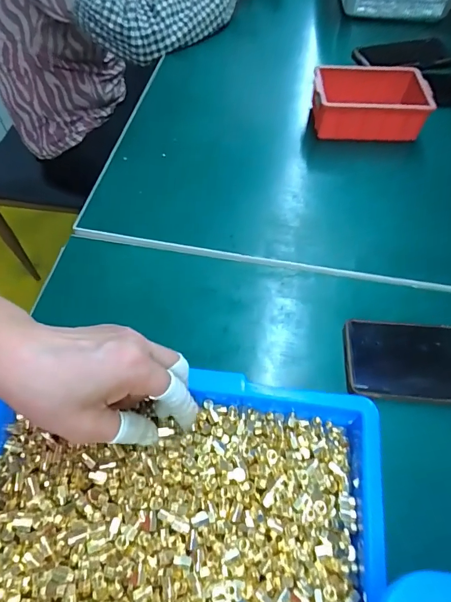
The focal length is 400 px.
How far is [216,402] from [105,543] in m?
0.120

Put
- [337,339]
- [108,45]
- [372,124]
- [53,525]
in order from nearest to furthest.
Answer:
[53,525], [337,339], [372,124], [108,45]

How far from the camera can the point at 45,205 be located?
41.49 inches

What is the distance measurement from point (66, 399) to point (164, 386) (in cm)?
5.8

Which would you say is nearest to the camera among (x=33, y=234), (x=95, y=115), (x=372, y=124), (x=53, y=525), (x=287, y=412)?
(x=53, y=525)

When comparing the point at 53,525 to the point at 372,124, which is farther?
the point at 372,124

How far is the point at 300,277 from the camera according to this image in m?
0.420

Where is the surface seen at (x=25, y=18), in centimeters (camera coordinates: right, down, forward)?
(-36.9, -52.1, 73.0)

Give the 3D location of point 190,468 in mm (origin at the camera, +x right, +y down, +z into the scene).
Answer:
(-25, 120, 285)

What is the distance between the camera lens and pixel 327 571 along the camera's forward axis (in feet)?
0.853

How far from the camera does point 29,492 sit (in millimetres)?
274

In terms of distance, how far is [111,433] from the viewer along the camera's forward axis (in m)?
0.252

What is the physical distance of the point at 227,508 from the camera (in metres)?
0.275

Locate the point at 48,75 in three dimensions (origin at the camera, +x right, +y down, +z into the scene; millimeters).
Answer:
(-374, -476, 836)

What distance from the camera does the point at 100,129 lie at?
3.166 ft

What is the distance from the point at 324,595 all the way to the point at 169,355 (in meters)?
0.181

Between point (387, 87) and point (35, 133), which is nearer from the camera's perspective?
point (387, 87)

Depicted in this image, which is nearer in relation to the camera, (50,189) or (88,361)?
(88,361)

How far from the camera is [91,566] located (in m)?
0.250

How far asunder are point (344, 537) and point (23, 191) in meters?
1.081

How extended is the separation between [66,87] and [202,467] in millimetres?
905

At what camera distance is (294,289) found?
1.354 ft

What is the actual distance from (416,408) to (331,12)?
2.579ft
